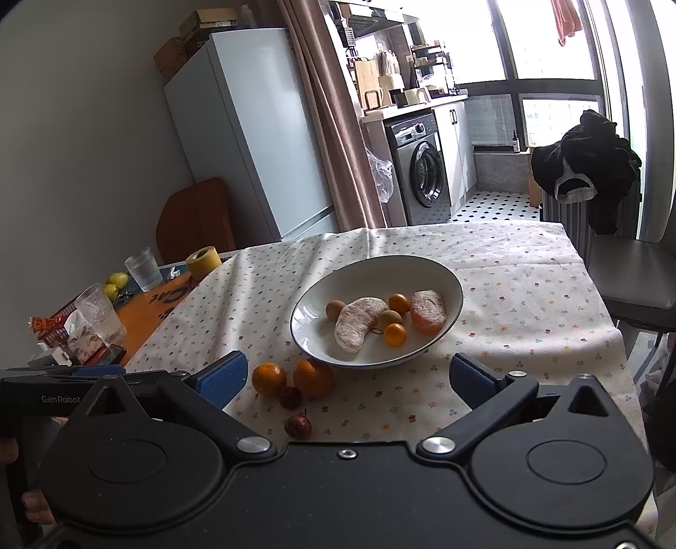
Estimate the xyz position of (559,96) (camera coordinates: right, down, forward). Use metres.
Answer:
(1.739, -1.491, 1.809)

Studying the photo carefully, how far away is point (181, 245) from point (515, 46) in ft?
9.231

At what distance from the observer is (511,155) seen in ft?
7.520

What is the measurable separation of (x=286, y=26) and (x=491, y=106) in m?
2.053

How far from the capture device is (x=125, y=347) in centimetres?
51.0

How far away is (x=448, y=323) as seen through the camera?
1.058 ft

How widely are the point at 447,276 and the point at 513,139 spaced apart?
8.783 feet

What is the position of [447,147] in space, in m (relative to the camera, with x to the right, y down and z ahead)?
(0.750, -0.982, 2.132)

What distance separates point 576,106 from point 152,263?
2.976m

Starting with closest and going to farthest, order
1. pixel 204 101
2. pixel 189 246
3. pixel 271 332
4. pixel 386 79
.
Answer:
pixel 271 332 < pixel 204 101 < pixel 189 246 < pixel 386 79

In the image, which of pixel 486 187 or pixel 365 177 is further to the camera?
pixel 486 187

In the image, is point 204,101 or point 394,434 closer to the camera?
point 394,434

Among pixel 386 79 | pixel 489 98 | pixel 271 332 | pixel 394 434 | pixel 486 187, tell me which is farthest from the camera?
pixel 486 187

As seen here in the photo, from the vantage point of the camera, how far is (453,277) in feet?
1.215

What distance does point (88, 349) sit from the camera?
505 mm

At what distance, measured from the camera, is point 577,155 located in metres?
0.844

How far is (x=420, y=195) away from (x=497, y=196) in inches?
41.80

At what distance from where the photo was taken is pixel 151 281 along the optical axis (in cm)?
74.3

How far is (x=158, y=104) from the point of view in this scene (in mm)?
1150

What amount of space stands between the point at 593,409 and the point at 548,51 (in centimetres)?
288.1

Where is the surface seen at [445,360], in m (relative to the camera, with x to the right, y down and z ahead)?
(0.103, 0.086, 0.312)

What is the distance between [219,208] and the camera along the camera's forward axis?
1.186 metres
